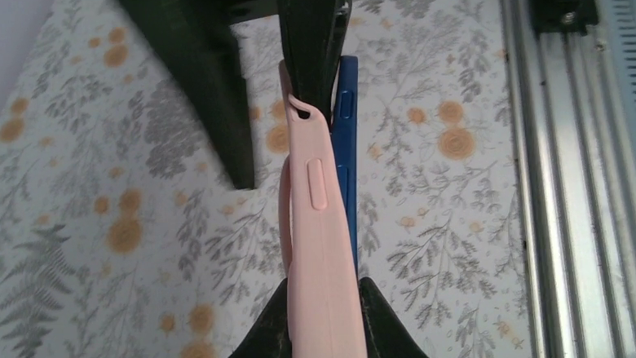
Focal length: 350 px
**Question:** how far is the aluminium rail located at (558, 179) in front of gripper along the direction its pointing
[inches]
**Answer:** About 10.2 inches.

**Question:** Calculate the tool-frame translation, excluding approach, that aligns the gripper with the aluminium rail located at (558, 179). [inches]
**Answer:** Right 9.6 inches and down 3.6 inches.

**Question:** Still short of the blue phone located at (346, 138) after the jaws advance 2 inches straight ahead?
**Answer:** No.

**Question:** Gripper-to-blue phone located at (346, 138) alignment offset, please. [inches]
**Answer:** Right 0.2 inches and up 1.4 inches.

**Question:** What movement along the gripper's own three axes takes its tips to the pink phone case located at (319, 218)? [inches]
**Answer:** Left 0.1 inches, up 1.1 inches and back 0.2 inches.

